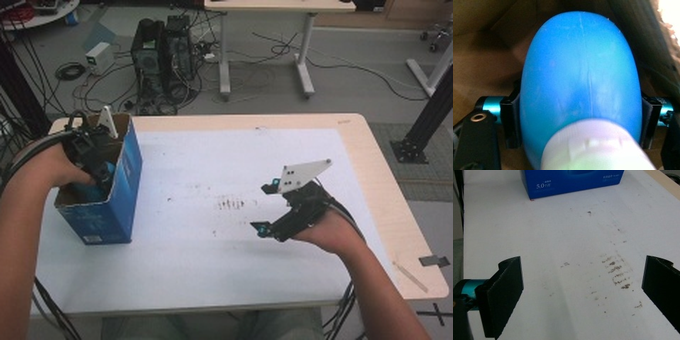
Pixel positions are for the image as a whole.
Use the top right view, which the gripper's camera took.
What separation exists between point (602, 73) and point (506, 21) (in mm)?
173

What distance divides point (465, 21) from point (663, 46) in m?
0.12

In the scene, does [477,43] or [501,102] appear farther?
[477,43]

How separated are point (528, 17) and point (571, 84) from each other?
0.16 m

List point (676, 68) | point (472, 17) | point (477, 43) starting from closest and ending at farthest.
point (676, 68) → point (472, 17) → point (477, 43)

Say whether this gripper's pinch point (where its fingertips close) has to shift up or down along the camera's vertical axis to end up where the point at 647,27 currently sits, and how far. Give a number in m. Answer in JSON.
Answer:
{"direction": "up", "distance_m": 0.032}

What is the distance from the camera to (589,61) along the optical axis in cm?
7.1

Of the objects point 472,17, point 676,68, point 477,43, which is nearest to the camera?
point 676,68

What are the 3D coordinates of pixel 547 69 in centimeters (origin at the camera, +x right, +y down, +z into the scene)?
(-0.9, -0.8, 7.3)

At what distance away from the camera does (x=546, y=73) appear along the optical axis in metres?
0.07

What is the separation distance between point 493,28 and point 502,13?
0.03 meters

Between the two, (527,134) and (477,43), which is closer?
(527,134)

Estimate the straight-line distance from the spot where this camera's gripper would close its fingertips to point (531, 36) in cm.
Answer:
12.8

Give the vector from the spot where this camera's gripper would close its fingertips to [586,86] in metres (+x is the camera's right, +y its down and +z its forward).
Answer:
(0.004, -0.007, -0.045)

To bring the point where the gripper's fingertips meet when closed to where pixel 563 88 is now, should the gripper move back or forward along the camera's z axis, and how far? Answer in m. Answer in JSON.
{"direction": "back", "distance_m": 0.045}

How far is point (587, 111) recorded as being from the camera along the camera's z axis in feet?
0.22

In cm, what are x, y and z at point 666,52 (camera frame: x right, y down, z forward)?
(4.0, -1.3, 6.3)

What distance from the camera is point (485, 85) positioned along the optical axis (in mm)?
105

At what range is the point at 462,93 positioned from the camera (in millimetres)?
75

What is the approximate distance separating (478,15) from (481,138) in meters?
0.10

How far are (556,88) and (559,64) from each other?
1.1 cm

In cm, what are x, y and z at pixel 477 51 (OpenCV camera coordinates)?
(-7.4, -2.8, 12.4)

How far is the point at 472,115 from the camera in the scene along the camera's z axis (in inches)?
2.66

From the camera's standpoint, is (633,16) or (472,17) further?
(472,17)

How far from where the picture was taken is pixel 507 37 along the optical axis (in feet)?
0.66

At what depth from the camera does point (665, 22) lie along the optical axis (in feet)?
0.18

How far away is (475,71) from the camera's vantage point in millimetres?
104
